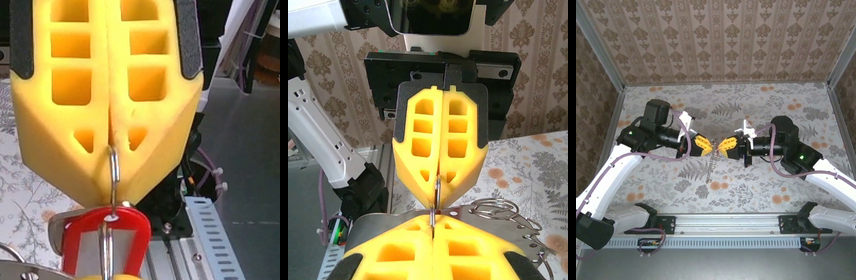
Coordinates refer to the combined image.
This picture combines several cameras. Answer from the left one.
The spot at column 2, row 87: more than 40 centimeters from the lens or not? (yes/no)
Yes
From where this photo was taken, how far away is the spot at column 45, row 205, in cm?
52.2 centimeters
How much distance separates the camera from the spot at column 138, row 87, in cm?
11.2 centimeters
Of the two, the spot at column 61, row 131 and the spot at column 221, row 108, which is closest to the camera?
The spot at column 61, row 131
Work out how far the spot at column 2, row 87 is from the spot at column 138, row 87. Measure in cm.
63.5 centimeters
